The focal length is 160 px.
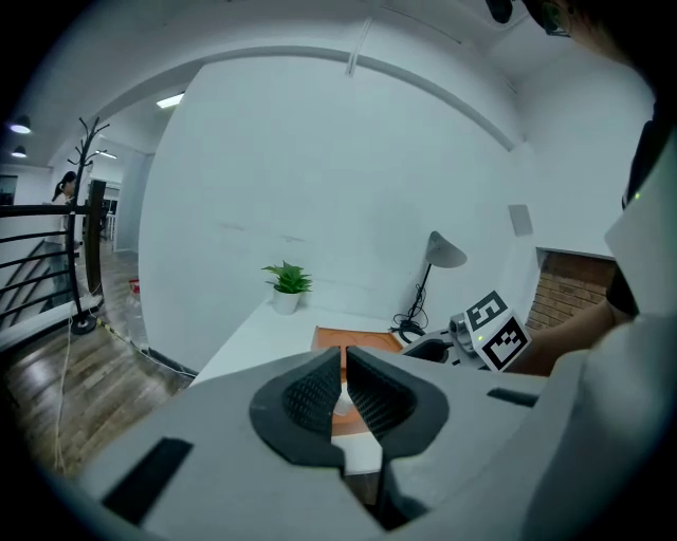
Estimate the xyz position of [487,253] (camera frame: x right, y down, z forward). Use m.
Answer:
(0.916, -0.099, 0.788)

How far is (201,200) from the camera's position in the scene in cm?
60.0

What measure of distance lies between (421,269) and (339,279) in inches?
16.56

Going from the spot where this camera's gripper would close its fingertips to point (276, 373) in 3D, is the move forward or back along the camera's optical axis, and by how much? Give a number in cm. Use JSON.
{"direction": "back", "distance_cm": 4.6}

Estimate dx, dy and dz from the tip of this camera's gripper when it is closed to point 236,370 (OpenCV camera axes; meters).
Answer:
(-0.243, 0.178, 0.180)

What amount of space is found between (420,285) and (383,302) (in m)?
0.22

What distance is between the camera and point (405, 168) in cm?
66.2

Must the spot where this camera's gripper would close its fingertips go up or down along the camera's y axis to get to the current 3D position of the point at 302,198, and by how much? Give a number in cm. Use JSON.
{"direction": "up", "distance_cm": 36.1}

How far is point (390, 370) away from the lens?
0.07 meters

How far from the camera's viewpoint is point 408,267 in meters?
0.75

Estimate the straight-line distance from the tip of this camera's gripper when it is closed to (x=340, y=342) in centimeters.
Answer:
32.1

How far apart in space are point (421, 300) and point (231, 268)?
3.145ft

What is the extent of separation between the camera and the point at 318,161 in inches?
24.60

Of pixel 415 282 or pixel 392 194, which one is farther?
pixel 415 282

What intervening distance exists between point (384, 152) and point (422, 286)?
2.178ft

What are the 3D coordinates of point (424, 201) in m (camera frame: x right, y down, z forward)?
(0.415, -0.333, 0.698)

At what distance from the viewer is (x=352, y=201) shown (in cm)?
67.0

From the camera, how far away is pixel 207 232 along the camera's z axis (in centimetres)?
63.1

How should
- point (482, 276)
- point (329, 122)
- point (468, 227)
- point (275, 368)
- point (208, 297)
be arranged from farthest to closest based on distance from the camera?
point (482, 276), point (468, 227), point (208, 297), point (329, 122), point (275, 368)

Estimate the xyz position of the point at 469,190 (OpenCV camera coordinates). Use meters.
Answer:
(0.734, -0.447, 0.710)

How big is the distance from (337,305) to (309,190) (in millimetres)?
541

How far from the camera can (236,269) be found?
0.67 m

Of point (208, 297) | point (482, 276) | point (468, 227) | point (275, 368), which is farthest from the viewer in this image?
point (482, 276)

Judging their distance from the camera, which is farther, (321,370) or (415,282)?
(415,282)

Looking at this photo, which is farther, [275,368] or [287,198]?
[287,198]

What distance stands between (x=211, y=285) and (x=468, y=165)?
155.3 cm

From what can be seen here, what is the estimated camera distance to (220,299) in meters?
0.69
